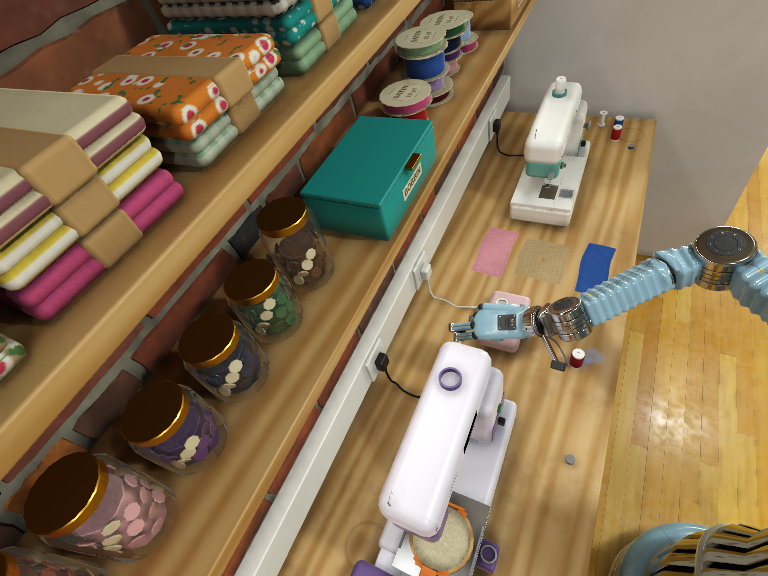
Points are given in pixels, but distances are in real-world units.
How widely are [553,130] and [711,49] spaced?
28.72 inches

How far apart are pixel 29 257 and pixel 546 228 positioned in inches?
55.74

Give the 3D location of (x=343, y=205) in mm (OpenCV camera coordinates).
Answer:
(-56, -114, 603)

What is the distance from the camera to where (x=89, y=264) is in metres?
0.273

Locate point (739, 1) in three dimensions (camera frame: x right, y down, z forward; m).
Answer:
(1.108, -0.893, 1.364)

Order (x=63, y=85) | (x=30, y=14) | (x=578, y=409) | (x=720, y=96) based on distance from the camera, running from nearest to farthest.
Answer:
(x=30, y=14) < (x=63, y=85) < (x=578, y=409) < (x=720, y=96)

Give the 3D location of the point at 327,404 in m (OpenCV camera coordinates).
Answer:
(-0.130, 0.267, 1.004)

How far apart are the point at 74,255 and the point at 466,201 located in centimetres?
145.1

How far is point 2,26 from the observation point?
0.360m

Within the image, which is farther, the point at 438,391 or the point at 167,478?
the point at 438,391

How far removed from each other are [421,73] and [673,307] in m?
1.843

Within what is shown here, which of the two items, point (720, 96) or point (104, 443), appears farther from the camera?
point (720, 96)

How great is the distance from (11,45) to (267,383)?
0.390 metres

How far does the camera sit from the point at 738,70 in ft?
4.914

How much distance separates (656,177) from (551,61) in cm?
69.2

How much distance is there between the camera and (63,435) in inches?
18.90

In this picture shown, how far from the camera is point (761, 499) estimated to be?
1516 mm

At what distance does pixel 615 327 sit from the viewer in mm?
1173

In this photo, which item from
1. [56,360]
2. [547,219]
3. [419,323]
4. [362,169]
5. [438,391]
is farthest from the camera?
[547,219]

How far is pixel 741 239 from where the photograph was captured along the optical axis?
30.49 inches

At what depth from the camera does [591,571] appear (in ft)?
4.858

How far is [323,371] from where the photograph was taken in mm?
511

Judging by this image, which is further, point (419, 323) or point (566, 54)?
point (566, 54)
